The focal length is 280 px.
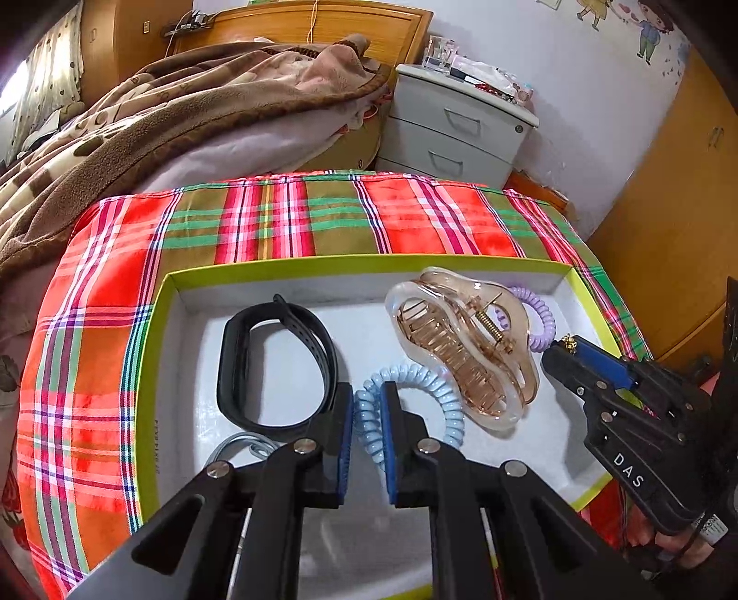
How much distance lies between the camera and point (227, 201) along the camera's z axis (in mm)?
192

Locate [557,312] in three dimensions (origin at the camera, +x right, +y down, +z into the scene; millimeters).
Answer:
(158, -4, 194)

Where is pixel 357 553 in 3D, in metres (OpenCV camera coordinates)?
(-0.003, 0.101, 0.090)

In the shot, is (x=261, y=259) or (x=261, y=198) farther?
(x=261, y=198)

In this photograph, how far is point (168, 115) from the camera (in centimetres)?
25.6

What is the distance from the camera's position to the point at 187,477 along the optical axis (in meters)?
0.092

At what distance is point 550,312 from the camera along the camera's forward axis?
180mm

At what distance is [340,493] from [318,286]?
10.3 centimetres

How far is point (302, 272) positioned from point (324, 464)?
0.305 feet

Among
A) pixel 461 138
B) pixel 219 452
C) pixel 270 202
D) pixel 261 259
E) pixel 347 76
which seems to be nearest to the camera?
pixel 219 452

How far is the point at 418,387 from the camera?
0.138 metres

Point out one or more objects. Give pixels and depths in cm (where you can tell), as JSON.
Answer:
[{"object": "black wristband", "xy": [277, 365], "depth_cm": 13.2}, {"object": "wooden wardrobe", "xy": [678, 222]}, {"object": "light blue coil hair tie", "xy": [411, 406]}, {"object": "grey nightstand", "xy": [457, 129], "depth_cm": 61.7}, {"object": "purple coil hair tie", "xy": [540, 319]}, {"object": "brown blanket", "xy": [162, 120], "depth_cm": 25.1}]

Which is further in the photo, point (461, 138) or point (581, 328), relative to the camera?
point (461, 138)

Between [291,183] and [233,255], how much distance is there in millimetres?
92

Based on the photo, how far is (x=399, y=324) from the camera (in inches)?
5.65

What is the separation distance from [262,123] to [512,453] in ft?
1.635

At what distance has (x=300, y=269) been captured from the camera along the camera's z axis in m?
0.135

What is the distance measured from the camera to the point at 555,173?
0.865 m
